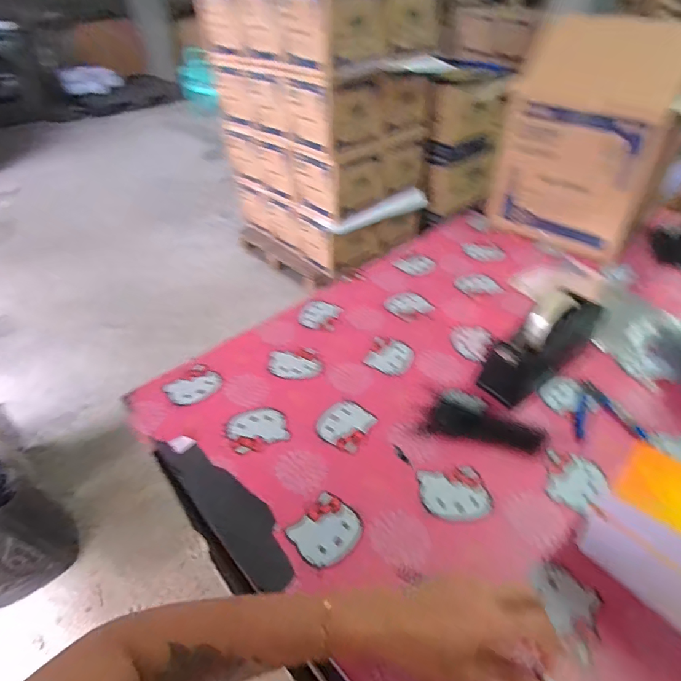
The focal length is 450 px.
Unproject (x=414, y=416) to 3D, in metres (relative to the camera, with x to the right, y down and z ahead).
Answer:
(0.105, 0.108, 0.642)

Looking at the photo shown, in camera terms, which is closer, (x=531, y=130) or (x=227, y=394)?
(x=227, y=394)

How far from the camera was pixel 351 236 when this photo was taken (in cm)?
272.0

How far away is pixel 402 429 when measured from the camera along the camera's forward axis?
627 mm

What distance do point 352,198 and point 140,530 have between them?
1.714 metres

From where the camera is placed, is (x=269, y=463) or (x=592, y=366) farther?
(x=592, y=366)

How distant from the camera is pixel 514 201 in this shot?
1004mm

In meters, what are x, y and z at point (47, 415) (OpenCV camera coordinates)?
(-1.223, 0.314, 1.885)

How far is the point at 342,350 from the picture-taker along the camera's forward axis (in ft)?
2.504

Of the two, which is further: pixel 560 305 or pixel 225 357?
pixel 225 357

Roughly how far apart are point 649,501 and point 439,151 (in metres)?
2.342

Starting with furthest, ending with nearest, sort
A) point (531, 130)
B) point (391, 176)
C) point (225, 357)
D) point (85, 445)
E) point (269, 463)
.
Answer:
point (391, 176) → point (85, 445) → point (531, 130) → point (225, 357) → point (269, 463)

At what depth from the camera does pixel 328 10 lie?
71.96 inches

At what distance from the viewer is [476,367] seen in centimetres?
71.7

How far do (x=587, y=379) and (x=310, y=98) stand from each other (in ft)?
5.927

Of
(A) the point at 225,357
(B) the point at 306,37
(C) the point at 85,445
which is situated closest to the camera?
(A) the point at 225,357

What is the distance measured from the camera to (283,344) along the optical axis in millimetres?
768

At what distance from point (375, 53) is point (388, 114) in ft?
0.826

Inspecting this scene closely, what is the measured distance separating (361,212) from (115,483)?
1.662 metres

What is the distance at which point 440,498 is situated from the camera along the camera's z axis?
21.65 inches

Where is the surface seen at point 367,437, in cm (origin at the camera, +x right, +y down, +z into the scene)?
(3.8, 13.4, 62.2)

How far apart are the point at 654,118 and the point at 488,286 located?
1.262 feet

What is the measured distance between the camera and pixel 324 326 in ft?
2.691
